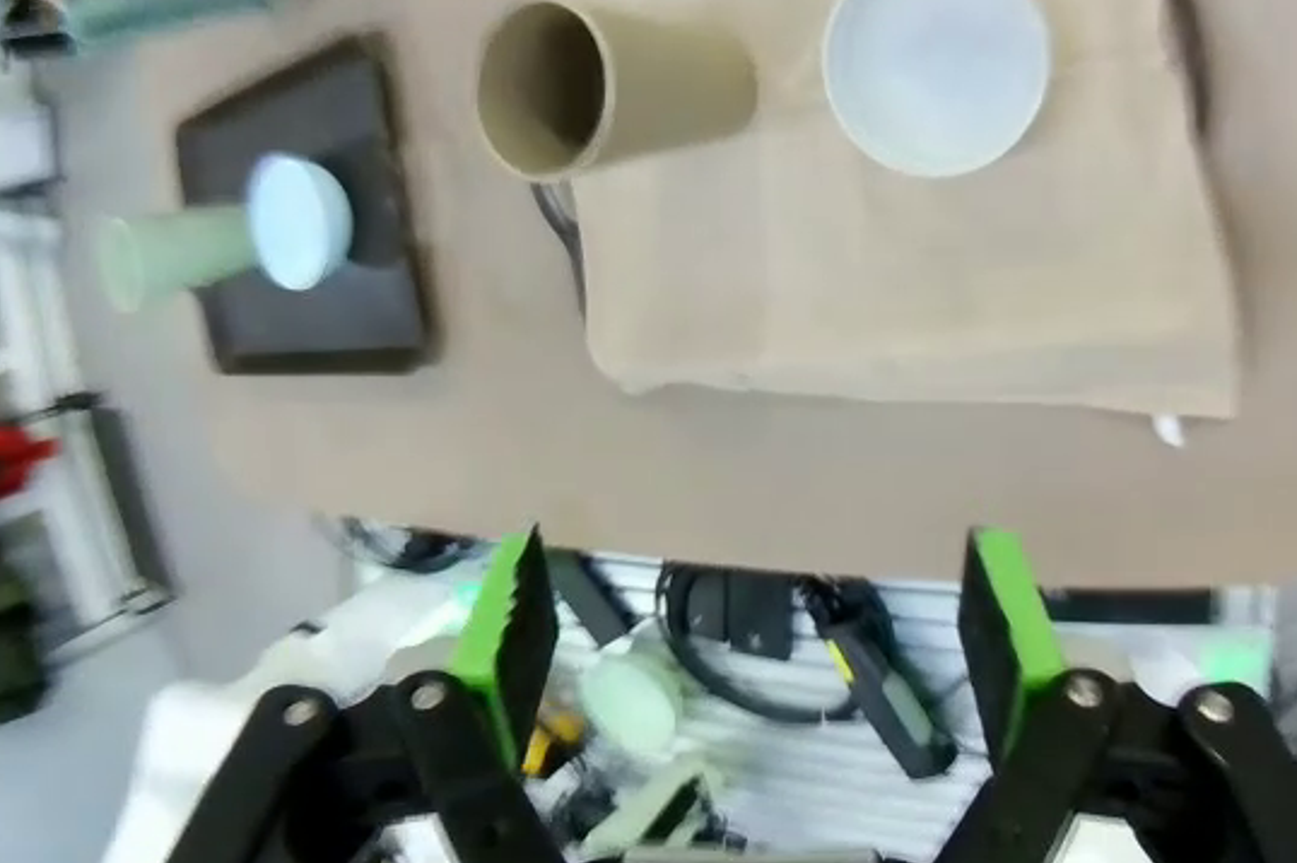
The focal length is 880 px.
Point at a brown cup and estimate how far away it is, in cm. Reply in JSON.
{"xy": [628, 78], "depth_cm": 37.3}
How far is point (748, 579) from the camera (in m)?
0.78
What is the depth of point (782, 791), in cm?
84.8
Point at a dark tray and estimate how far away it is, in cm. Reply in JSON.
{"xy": [324, 109], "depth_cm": 70.3}
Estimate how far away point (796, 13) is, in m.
0.48
